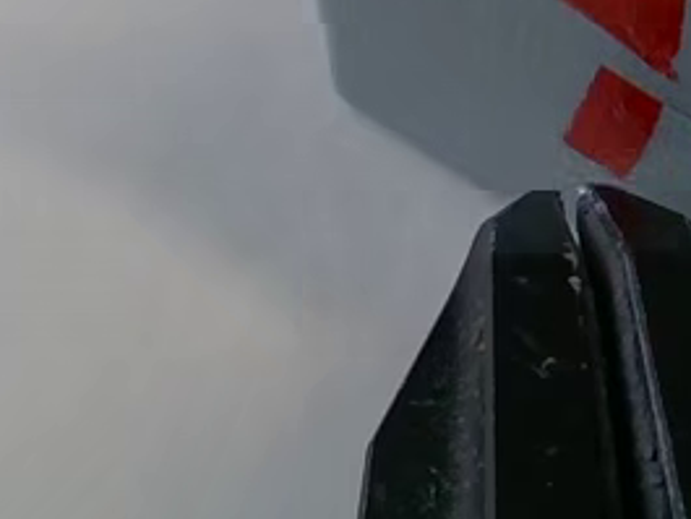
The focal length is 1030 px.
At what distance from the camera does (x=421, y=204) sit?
0.416 ft

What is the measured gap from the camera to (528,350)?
2.76 inches

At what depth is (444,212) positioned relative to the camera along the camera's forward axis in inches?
4.99

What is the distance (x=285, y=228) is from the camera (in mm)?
126

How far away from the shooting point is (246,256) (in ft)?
0.411

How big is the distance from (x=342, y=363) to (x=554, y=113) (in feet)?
0.131

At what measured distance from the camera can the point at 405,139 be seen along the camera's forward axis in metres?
0.128

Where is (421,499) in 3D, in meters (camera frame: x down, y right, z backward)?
(0.014, 0.005, -0.062)

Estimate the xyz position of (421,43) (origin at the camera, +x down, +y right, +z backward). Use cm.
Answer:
(-2.2, 0.8, -10.4)

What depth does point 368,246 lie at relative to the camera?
12.6 cm

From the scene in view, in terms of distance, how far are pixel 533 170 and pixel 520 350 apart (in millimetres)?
46

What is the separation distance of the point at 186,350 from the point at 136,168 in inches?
0.93

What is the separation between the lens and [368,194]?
0.418 feet

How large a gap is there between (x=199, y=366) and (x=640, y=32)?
0.212ft

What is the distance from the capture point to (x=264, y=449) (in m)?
0.117

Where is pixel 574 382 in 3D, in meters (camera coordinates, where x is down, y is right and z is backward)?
(0.008, 0.015, -0.067)
